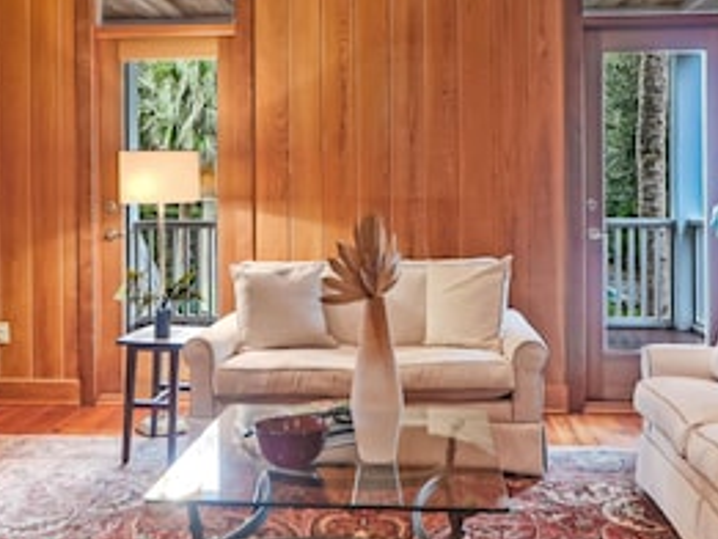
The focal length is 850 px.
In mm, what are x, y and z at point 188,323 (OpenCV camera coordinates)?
(-930, 277, 4658)

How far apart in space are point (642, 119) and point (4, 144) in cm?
364

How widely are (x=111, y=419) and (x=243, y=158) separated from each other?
1.59 m

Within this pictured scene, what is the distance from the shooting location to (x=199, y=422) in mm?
3666

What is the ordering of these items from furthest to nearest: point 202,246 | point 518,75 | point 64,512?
point 202,246 → point 518,75 → point 64,512

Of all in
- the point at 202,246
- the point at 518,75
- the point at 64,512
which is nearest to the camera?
the point at 64,512

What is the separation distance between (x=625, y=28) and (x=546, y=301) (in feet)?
5.08

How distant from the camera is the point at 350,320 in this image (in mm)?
4109

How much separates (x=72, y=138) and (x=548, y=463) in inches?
122

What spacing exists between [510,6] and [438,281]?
5.25ft

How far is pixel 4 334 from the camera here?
4951 mm

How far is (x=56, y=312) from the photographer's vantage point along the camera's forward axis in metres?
4.91

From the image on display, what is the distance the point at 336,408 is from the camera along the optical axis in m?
2.94

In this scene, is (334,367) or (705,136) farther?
(705,136)

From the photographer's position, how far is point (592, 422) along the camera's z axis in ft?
14.9

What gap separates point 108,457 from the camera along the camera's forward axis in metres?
3.96

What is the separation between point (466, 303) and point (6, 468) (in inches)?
85.7

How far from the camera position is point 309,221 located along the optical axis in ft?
15.5

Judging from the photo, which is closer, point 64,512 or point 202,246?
point 64,512

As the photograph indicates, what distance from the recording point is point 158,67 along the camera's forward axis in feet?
15.9

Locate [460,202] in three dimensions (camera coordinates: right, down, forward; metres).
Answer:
(0.56, -0.38, 4.63)

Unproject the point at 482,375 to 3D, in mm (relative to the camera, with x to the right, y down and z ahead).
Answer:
(505, 421, 3526)
